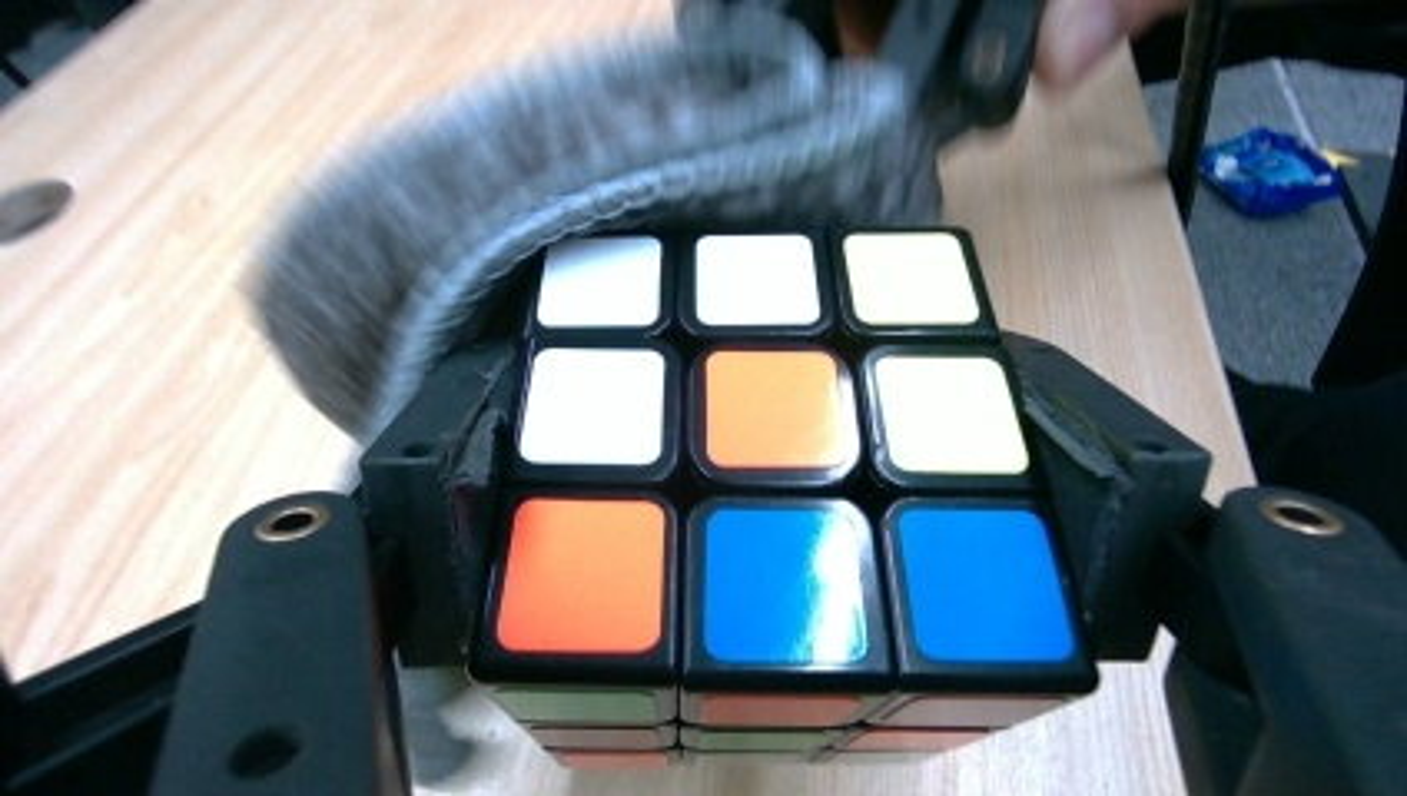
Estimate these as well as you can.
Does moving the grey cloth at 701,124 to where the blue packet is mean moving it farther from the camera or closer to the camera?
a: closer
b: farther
b

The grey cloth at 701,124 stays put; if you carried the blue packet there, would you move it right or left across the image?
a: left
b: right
a

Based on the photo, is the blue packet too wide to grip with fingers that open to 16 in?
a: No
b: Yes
a

